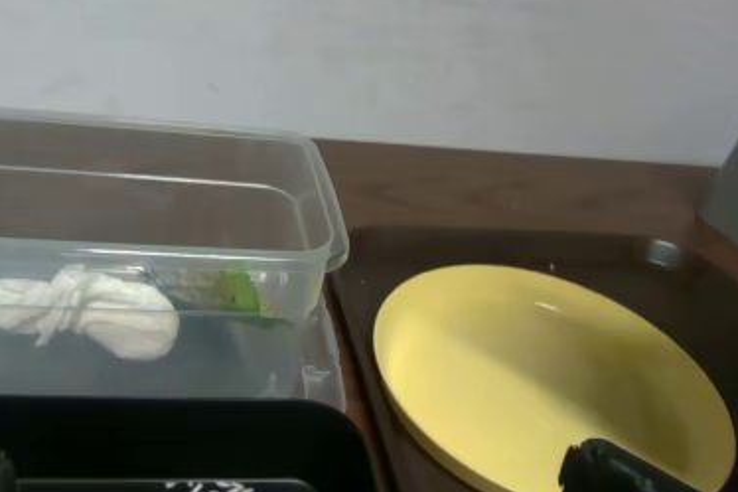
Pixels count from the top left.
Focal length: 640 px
(1) What's the sideways correction so the jaws line up with the pale yellow plate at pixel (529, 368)? Reply in plain English.
Solution: The arm's lateral step to align the jaws with the pale yellow plate is 0.139 m to the right.
(2) how far till the fingertips are even with the pale yellow plate
Reply in plain English.
Solution: Projected onto the approach axis, the distance from the fingertips to the pale yellow plate comes to 0.228 m.
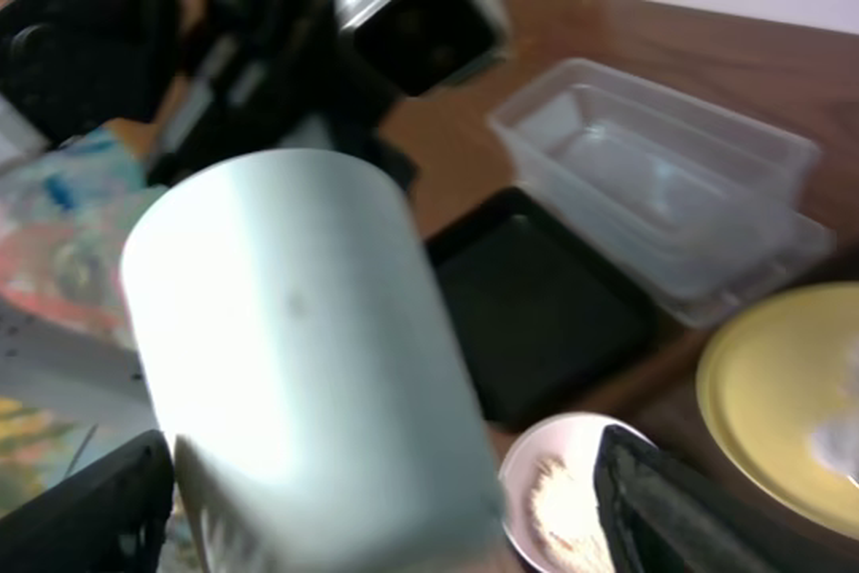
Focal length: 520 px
(3) What's the sideways correction so the jaws line up with the pale yellow plate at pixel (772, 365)? Reply in plain English.
Solution: The arm's lateral step to align the jaws with the pale yellow plate is 0.299 m to the right.
(4) how far till the fingertips are even with the pale yellow plate
Reply in plain English.
Solution: Projected onto the approach axis, the distance from the fingertips to the pale yellow plate comes to 0.256 m.
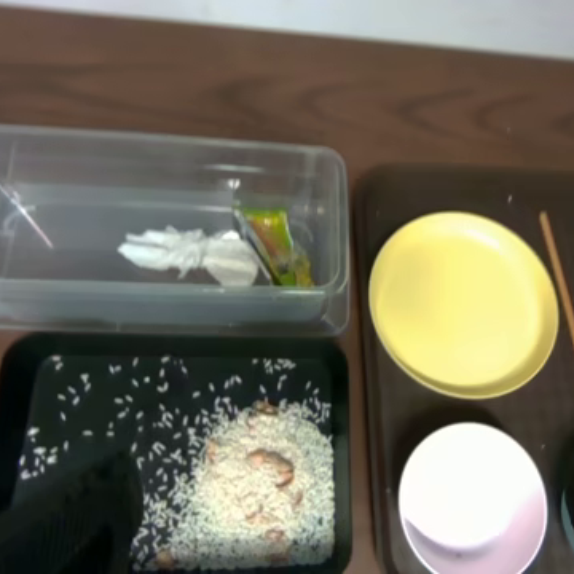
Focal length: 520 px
(5) What's the sideways correction so the jaws line up with the pale yellow plate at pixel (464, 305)? Reply in plain English.
Solution: The arm's lateral step to align the jaws with the pale yellow plate is 0.112 m to the right.
(6) how far till the fingertips are even with the pale yellow plate
Reply in plain English.
Solution: Projected onto the approach axis, the distance from the fingertips to the pale yellow plate comes to 0.377 m.
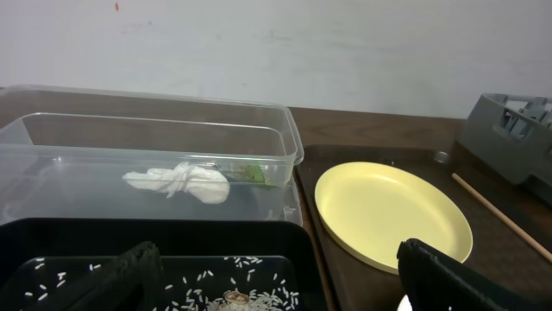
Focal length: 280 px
(7) What's the sideways correction so the jaws line up with the pale yellow plate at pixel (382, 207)? Reply in plain English.
Solution: The arm's lateral step to align the jaws with the pale yellow plate is 0.137 m to the right.
(8) how far till the fingertips are even with the pale yellow plate
Reply in plain English.
Solution: Projected onto the approach axis, the distance from the fingertips to the pale yellow plate comes to 0.229 m.
